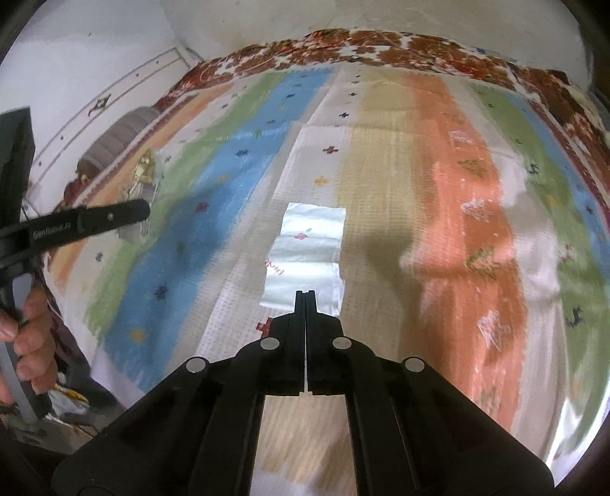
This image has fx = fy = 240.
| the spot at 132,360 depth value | 7.1 inches |
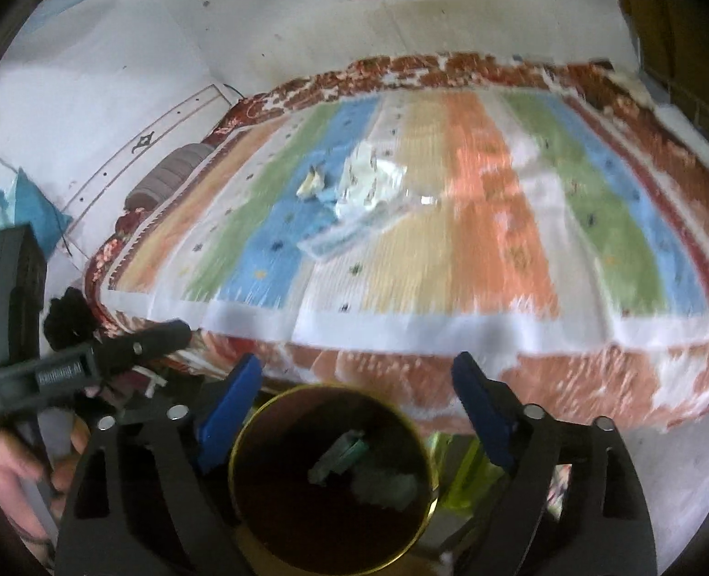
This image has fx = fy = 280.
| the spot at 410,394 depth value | 10.7 inches |
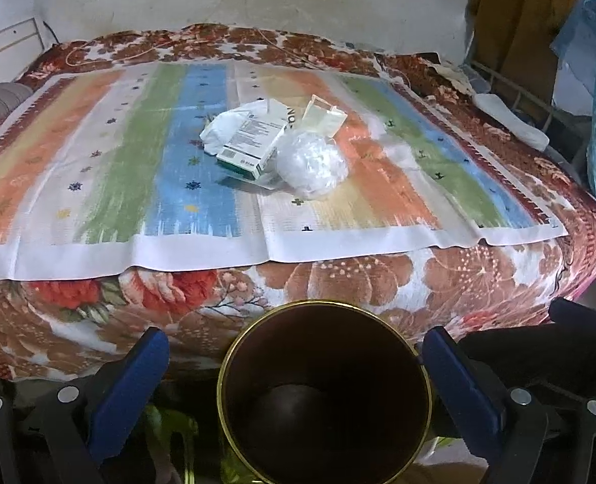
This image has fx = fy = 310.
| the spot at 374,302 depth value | 15.9 inches |
